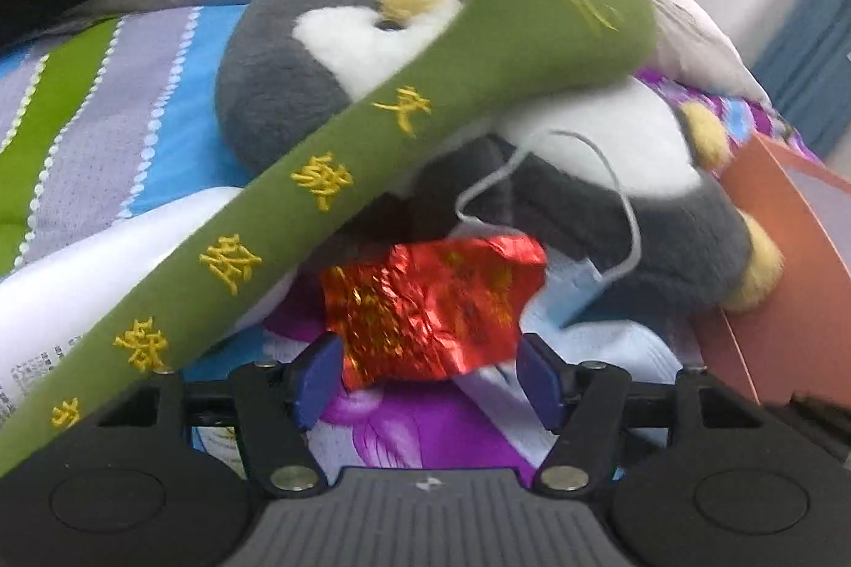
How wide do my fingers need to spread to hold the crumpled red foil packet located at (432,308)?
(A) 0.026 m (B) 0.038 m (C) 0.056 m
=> C
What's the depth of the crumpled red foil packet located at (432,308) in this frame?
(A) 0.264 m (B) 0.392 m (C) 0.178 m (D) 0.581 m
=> C
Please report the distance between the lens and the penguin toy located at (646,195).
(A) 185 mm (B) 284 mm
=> A
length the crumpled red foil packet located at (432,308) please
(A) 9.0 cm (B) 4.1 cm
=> A
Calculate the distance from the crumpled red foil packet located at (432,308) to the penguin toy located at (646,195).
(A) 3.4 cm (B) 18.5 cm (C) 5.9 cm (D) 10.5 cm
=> D
